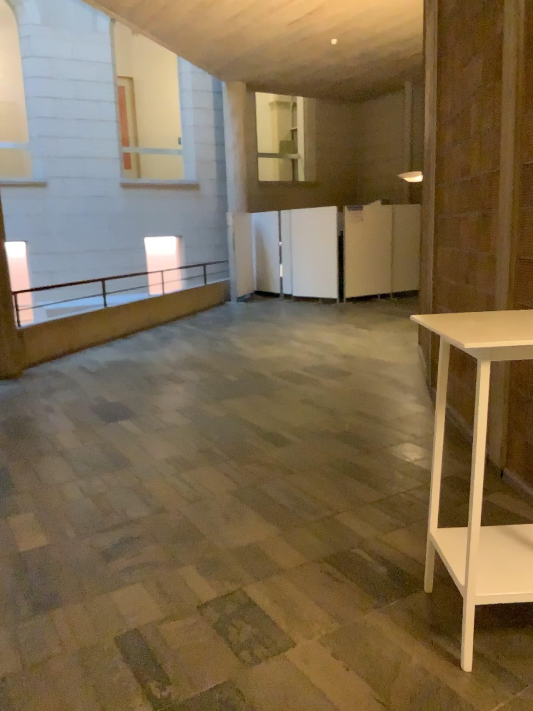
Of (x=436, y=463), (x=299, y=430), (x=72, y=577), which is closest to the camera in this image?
(x=436, y=463)

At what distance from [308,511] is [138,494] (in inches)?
40.4

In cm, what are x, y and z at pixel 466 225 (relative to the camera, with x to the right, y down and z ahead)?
(147, -90, 436)

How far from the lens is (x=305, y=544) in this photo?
2.91 metres

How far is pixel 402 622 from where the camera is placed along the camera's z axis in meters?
2.31

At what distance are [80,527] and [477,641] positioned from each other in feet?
6.59

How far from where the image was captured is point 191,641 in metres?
2.25

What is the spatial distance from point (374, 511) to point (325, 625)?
994mm

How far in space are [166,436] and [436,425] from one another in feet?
8.66

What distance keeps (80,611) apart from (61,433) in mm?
2406

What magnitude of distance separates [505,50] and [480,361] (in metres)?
2.25

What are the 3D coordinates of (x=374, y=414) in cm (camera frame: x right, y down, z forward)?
(89, 54, 485)

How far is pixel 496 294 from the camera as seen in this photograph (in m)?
3.63

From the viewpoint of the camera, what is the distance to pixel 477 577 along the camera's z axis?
209cm

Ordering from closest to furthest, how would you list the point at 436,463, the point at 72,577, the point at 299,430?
the point at 436,463
the point at 72,577
the point at 299,430

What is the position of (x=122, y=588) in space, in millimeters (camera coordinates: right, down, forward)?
(-627, 1055, 2605)

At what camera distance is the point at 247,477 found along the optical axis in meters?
3.73

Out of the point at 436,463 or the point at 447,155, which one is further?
the point at 447,155

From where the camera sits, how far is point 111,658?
2184 millimetres

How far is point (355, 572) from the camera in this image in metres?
2.66

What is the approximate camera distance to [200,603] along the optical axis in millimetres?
2486

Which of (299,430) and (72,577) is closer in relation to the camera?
(72,577)
